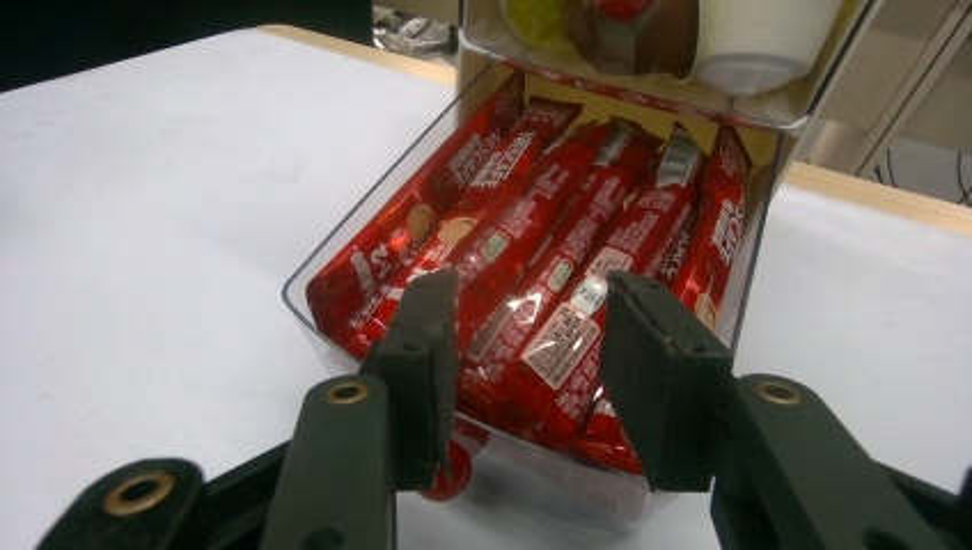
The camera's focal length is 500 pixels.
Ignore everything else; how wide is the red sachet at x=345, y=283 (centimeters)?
1.7 centimeters, roughly.
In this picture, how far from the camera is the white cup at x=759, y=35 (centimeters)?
14.4 centimeters or so.
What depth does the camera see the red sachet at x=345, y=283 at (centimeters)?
That's 15.0 centimeters.
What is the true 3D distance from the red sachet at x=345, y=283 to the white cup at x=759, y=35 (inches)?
5.6 inches
